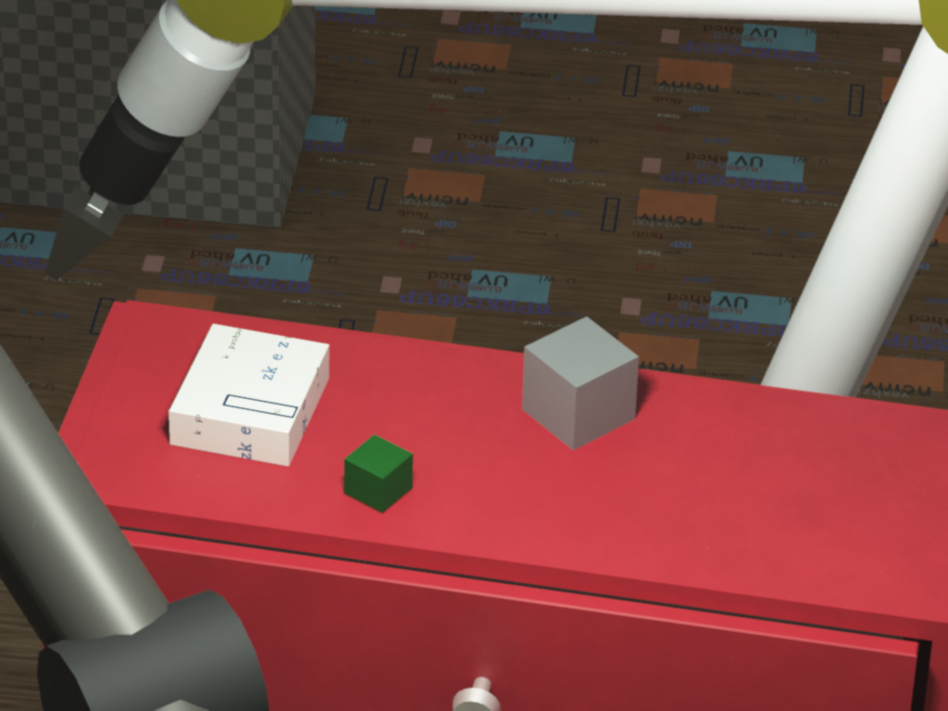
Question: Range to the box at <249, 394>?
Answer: The picture puts the box at <249, 394> at a depth of 2.33 m.

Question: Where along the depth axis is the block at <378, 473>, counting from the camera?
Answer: The z-distance from the camera to the block at <378, 473> is 2.27 m.

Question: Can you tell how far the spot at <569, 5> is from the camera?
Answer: Relative to the camera, the spot at <569, 5> sits at a depth of 2.43 m.

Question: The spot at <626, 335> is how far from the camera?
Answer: The distance from the camera to the spot at <626, 335> is 4.17 m.

